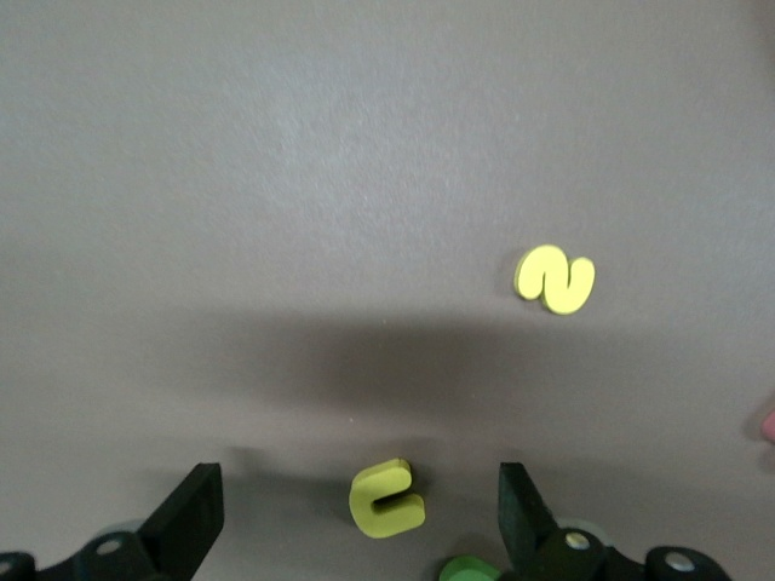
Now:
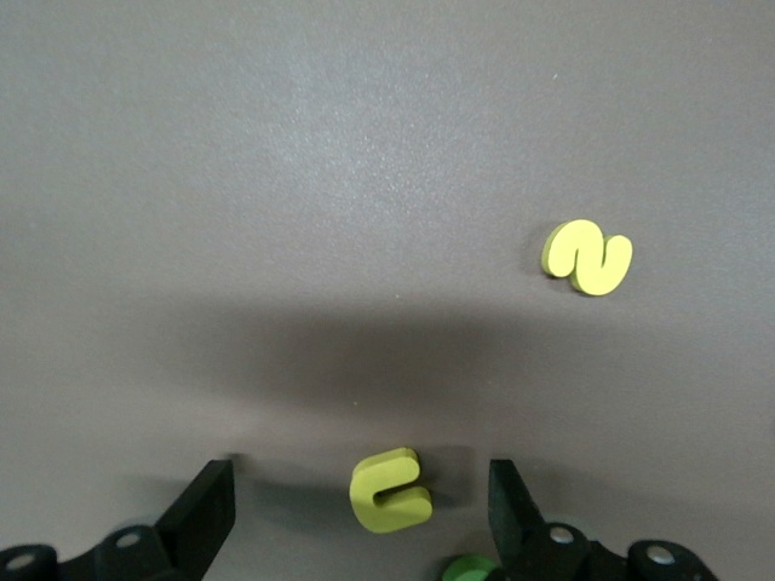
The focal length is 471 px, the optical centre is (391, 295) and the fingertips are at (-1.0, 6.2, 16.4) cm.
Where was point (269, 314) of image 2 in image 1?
[266, 329]
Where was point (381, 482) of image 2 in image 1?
[377, 491]
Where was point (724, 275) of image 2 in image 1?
[682, 289]
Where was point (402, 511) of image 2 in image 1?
[397, 517]
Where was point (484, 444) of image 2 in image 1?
[473, 451]
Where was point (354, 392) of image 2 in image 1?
[349, 404]
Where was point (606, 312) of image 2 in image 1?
[576, 328]
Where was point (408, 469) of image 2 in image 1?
[401, 478]
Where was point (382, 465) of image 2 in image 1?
[377, 476]
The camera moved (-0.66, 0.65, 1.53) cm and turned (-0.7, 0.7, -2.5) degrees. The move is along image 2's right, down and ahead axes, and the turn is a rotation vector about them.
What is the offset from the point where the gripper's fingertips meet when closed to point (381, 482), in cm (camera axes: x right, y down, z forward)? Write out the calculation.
In image 1: (377, 491)
Lens distortion: small
Without the rotation = (377, 491) rotated by (0.7, -0.7, 2.5) degrees = (363, 483)
Shift in x = 363 - 381 = -18 px
Pixels from centre = 363 - 391 = -28 px
Depth = (focal length * move right - pixels from centre * move ahead) / shift = (471 * (-0.66) - (-28) * 1.53) / (-18) = (-310.86 - (-42.84)) / (-18) = -268.02 / (-18) = 14.9 cm
Right of the camera = (x - centre x) * depth / focal length = (381 - 391) * 14.9 / 471 = -0.3 cm
Down from the camera = (y - centre y) * depth / focal length = (482 - 295) * 14.9 / 471 = 5.9 cm
From the fingertips = (right, down, depth) - fingertips = (-0.3, 5.9, 14.9) - (-1.0, 6.2, 16.4) = (0.7, -0.3, -1.5) cm
If I closed now, would that point be between the fingertips? yes
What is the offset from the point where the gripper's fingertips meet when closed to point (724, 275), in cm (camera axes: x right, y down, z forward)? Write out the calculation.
In image 1: (682, 289)
Lens distortion: small
Without the rotation = (682, 289) rotated by (0.7, -0.7, 2.5) degrees = (674, 296)
Shift in x = 674 - 724 = -50 px
Pixels from centre = 674 - 391 = 283 px
Depth = (focal length * move right - pixels from centre * move ahead) / shift = (471 * (-0.66) - 283 * 1.53) / (-50) = (-310.86 - 432.99) / (-50) = -743.85 / (-50) = 14.9 cm
Right of the camera ≈ 10.7 cm
Down from the camera ≈ -0.7 cm
From the fingertips = (right, down, depth) - fingertips = (10.7, -0.7, 14.9) - (-1.0, 6.2, 16.4) = (11.7, -6.9, -1.5) cm
If I closed now, would that point be between the fingertips? no
